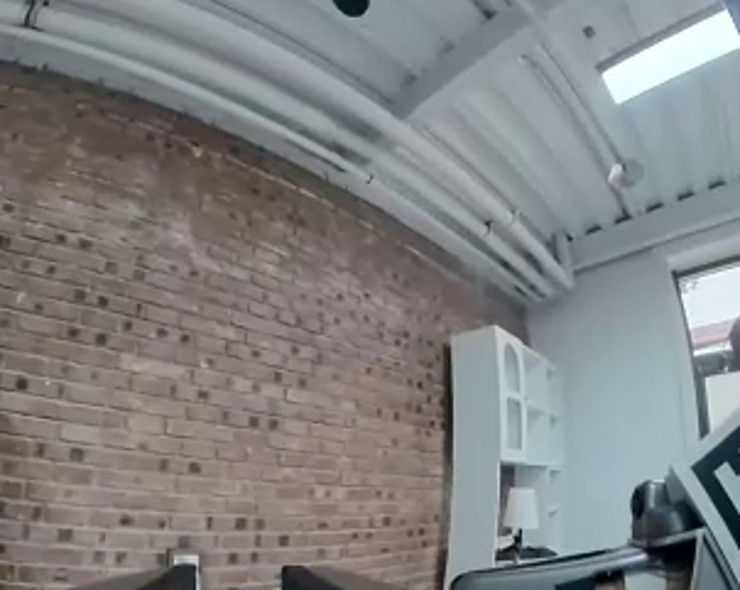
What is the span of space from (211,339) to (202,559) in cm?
70.0

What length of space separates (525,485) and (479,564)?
748 mm

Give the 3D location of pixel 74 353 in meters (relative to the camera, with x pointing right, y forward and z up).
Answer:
(-0.777, 0.775, -0.122)

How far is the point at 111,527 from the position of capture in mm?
669

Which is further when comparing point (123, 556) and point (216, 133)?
point (216, 133)

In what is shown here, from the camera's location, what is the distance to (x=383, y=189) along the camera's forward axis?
1869mm

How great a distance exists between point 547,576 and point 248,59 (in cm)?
157.3

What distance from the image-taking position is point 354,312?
5.325ft

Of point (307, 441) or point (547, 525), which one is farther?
point (547, 525)

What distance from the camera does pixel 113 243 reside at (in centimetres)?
97.4

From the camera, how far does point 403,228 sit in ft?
7.017

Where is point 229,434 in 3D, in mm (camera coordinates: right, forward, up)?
(-419, 1023, -424)

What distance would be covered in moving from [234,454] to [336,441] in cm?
43.5

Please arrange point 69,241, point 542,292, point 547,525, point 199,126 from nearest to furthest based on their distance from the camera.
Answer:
point 69,241 → point 199,126 → point 547,525 → point 542,292

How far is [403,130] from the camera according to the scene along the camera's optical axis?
158.0 centimetres

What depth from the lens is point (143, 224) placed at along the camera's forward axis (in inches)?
42.11

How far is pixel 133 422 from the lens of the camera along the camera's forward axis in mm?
824

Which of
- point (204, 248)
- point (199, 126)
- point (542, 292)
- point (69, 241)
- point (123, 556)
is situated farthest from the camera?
point (542, 292)

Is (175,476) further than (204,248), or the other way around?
(204,248)

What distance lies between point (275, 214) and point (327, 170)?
40.7cm

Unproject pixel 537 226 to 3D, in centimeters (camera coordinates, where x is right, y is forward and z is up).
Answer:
(121.3, 283.4, 51.6)

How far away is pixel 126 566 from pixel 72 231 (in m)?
1.016

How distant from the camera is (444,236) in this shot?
7.489ft
